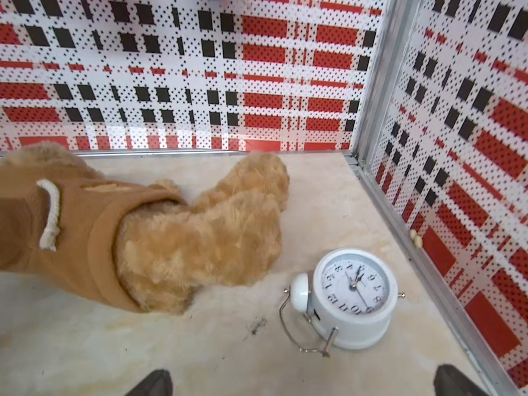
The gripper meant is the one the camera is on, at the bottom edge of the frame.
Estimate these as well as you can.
Relative to the end effector, the small white alarm clock at pixel x=354, y=296 falls on the right.
The gripper's remaining advance to be level with the small white alarm clock at pixel x=354, y=296 is 15.5 cm.
